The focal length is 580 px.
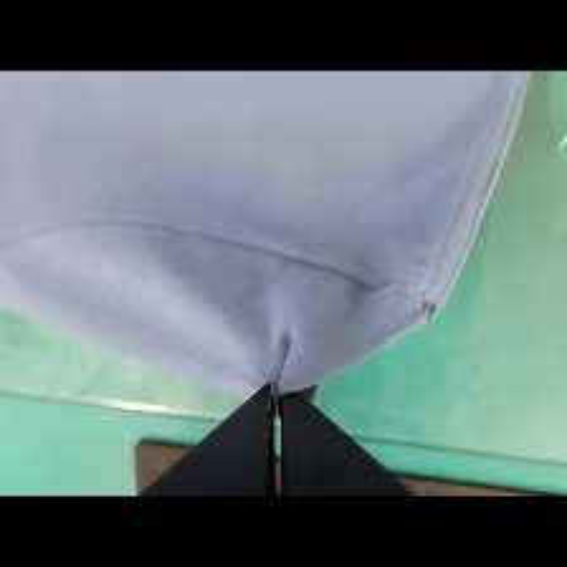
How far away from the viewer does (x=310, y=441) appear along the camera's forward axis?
12.6 cm

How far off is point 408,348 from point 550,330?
0.076 m

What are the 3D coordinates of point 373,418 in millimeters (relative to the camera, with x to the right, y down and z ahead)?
(77, 63, 351)

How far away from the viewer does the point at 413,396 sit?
34.4cm

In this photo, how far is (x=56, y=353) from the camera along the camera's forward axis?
0.386m

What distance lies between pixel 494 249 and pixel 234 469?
9.67 inches

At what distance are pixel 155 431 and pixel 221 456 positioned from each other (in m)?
0.283

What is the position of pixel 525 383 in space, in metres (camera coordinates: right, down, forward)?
(0.160, 0.039, 0.333)

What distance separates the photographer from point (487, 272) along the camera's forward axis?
0.313 m

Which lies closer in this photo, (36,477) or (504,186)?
(504,186)

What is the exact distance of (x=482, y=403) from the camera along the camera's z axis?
34.0 cm

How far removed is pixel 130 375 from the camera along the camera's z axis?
381 mm

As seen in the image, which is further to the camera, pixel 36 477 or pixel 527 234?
pixel 36 477

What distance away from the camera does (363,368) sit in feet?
1.120

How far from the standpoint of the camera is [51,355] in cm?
38.7

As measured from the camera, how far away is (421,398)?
343 mm

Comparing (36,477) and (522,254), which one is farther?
(36,477)

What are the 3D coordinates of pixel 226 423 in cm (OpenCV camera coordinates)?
(-0.5, 2.6, 13.7)

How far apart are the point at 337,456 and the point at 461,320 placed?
232 mm

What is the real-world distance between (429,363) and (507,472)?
0.086m

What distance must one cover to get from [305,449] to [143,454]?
0.293 m
